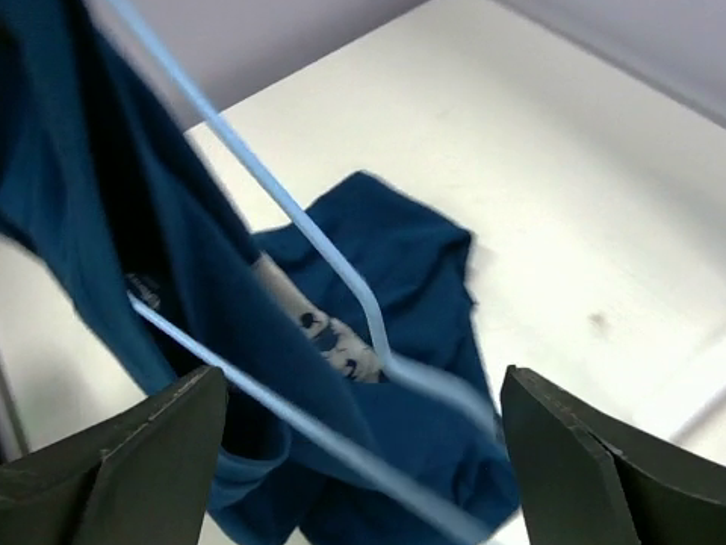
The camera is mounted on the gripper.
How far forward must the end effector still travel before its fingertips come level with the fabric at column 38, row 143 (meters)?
0.108

